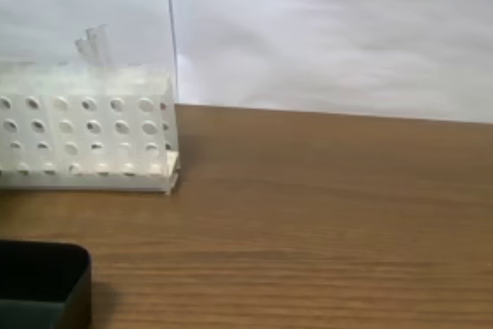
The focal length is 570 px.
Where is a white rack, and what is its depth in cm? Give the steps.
Position in the image: (52, 126)
Edges: (52, 189), (53, 67)
Size in pixels = √((53 - 52)² + (189 - 67)²) = 122 px
Physical size ≈ 10.2 cm
Distance from the camera = focal length × physical size / size in pixels = 570 × 10.2 / 122 = 47.7 cm
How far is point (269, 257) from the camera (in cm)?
40.9
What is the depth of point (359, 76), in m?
0.609
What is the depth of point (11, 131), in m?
0.458
